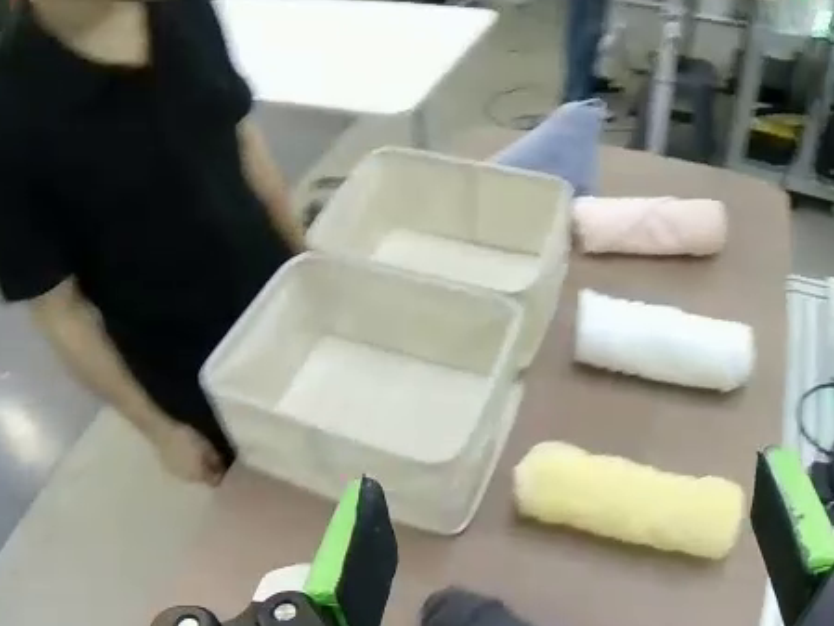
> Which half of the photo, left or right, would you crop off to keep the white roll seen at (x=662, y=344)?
left
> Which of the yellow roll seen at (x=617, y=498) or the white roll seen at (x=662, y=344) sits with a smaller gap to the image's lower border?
the yellow roll
